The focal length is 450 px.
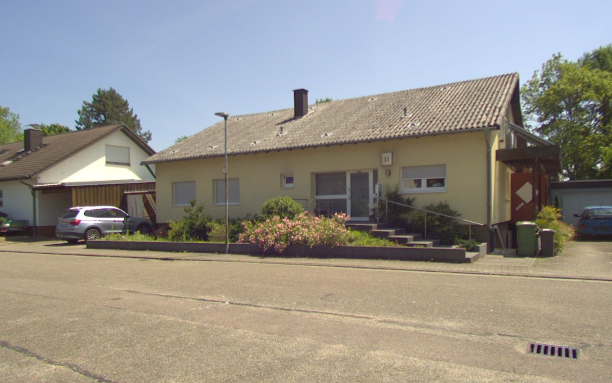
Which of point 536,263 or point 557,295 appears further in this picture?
point 536,263

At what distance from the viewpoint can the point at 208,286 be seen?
9682 mm

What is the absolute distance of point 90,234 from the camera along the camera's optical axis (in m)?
19.9

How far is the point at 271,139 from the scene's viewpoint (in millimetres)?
21492

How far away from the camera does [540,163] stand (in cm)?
1757

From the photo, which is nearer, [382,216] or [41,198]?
[382,216]

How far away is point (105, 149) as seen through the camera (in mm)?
28002

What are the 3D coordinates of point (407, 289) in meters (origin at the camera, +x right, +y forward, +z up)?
(2.07, 9.27, -1.96)

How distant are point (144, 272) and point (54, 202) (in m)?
16.4

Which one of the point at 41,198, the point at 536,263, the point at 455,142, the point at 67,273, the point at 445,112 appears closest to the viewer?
the point at 67,273

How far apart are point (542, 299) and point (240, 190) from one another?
1456 cm

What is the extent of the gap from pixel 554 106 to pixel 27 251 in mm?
48880

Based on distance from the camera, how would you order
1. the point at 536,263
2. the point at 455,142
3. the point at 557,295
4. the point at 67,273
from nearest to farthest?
the point at 557,295, the point at 67,273, the point at 536,263, the point at 455,142

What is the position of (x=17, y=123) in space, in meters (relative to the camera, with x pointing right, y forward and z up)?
(-48.30, 73.12, 11.06)

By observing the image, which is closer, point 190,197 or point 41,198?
point 190,197

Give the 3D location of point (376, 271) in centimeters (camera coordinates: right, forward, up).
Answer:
(191, 1215, -209)

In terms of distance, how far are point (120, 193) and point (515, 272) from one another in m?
20.9

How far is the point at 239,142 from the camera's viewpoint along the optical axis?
74.7 feet

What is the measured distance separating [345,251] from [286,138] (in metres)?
8.58

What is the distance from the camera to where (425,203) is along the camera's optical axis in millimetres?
16483

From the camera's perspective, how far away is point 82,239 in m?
19.6

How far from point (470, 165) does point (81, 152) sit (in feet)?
71.1

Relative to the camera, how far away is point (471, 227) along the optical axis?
15695 millimetres
